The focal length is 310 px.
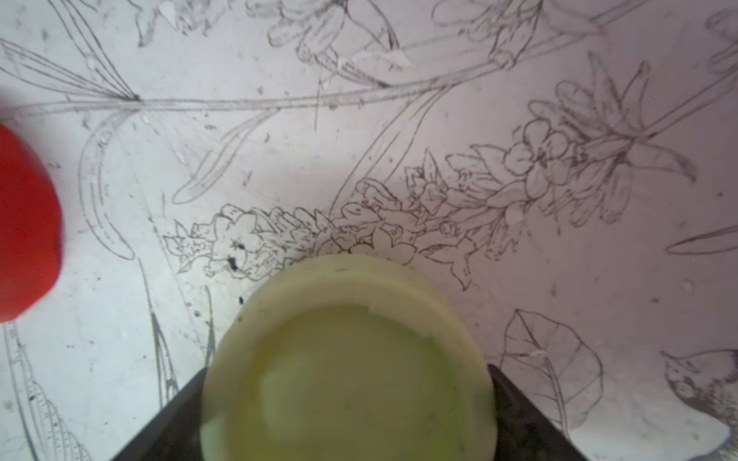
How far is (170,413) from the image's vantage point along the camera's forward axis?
0.07 m

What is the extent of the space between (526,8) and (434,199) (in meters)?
0.06

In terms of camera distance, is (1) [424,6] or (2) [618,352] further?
(2) [618,352]

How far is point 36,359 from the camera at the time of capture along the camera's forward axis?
0.374 ft

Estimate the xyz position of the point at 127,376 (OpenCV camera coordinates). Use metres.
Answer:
(-0.092, 0.051, 0.115)

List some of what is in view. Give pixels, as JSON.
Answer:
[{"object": "pale green lid", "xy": [350, 398]}]

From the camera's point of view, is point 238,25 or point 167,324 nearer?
point 238,25

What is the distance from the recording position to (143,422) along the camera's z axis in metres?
0.12

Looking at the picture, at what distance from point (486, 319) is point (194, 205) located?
0.349ft

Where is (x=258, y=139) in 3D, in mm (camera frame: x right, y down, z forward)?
(-36, -28, 98)

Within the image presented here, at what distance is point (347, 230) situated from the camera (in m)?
0.10

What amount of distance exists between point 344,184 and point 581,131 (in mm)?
74

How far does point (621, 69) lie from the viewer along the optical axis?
0.312ft

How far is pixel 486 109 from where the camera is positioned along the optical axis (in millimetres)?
97

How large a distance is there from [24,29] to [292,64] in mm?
89

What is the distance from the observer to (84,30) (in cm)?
9.0

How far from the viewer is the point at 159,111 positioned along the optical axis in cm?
9.6
